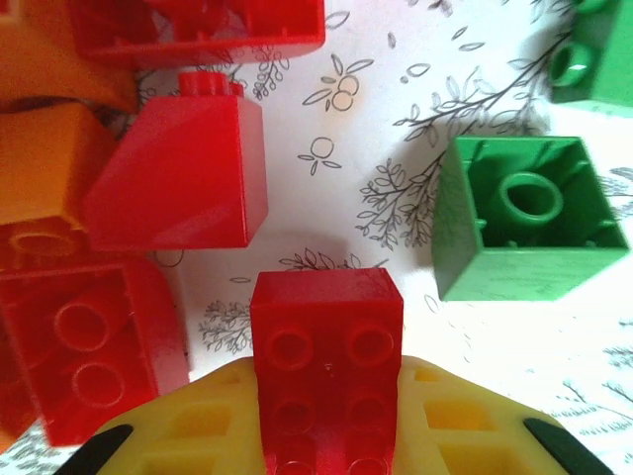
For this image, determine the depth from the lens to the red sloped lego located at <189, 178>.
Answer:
Looking through the camera, the red sloped lego located at <189, 178> is about 7.2 cm away.
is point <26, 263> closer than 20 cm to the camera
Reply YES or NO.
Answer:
YES
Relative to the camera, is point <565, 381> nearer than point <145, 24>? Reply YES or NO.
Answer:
NO
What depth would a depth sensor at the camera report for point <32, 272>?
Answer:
Point <32, 272> has a depth from the camera of 8.7 cm.
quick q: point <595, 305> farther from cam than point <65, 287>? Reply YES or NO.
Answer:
YES
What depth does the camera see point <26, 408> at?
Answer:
The depth at point <26, 408> is 9.2 cm.
